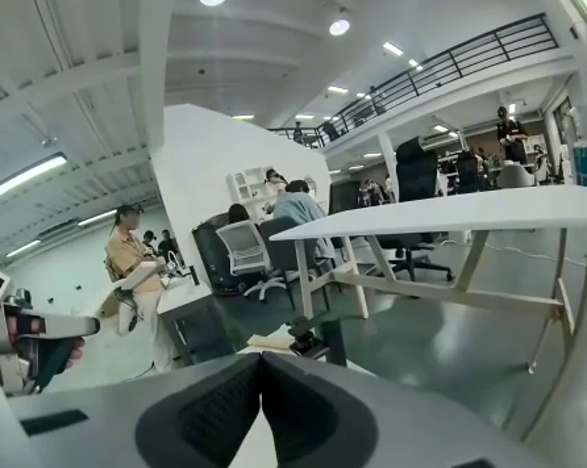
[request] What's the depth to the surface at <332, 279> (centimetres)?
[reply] 108.1
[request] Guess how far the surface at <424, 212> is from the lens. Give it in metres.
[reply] 0.559
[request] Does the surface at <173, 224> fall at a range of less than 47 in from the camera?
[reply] no
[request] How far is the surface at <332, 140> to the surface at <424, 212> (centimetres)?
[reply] 723.9
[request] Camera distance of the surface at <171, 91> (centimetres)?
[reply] 476.7
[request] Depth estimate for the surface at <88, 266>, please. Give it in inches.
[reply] 130.2
